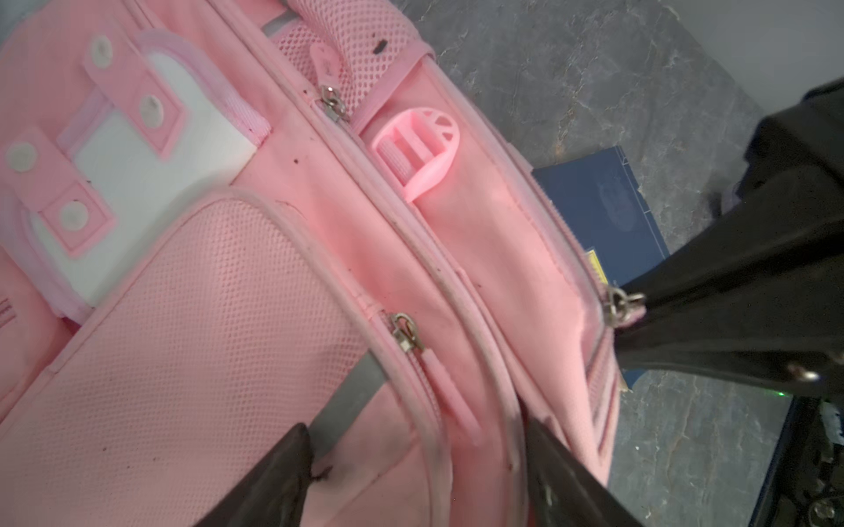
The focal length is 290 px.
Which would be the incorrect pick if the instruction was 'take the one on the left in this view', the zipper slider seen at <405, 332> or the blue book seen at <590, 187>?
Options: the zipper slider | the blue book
the blue book
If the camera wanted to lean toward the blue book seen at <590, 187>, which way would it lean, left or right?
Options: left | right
right
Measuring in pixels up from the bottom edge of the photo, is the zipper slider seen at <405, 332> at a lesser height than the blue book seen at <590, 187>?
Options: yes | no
yes
